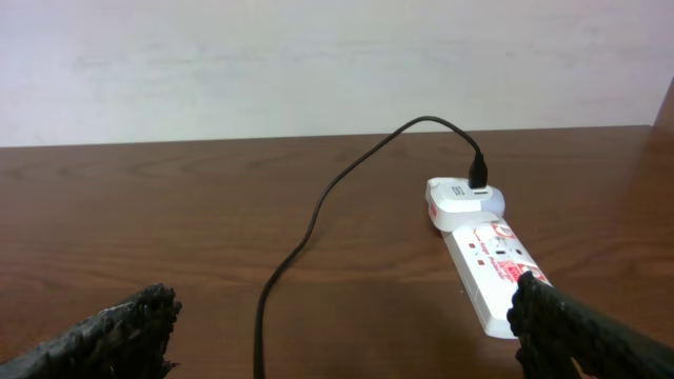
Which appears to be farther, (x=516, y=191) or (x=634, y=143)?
(x=634, y=143)

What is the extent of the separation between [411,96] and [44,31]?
588mm

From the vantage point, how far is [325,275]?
326 millimetres

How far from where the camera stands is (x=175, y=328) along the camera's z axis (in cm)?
9.2

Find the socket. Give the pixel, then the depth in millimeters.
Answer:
(484, 267), 294 millimeters

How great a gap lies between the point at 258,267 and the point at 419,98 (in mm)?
402

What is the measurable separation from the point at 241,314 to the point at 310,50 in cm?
41.2

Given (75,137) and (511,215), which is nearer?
(511,215)

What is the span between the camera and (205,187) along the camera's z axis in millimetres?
475

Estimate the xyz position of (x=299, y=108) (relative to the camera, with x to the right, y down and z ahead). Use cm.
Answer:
(-5.9, -13.6, 59.1)

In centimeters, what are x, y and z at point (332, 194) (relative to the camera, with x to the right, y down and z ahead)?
(-0.2, 0.8, 44.8)

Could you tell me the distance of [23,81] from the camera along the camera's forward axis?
1.852 ft

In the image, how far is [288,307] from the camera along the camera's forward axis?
0.29 metres

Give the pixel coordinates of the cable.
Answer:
[315, 216]

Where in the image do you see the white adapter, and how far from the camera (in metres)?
(463, 200), 0.327 metres

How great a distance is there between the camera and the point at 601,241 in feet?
1.15

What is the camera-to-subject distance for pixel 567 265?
0.33m

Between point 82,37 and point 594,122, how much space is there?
0.87m

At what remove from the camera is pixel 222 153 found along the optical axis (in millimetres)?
573
